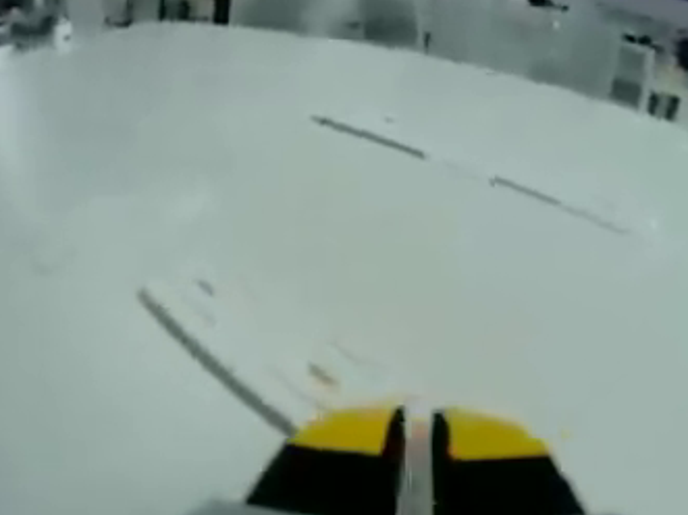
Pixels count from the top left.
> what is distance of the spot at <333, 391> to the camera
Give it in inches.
The spot at <333, 391> sits about 5.4 in away.
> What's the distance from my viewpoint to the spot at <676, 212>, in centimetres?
That's 28.1 cm.
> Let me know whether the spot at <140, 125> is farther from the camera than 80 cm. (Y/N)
N.
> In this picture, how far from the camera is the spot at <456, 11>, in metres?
0.929 m or so.
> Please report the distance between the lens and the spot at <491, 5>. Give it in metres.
It's 0.862 m away.
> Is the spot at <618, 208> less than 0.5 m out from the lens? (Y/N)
Y.
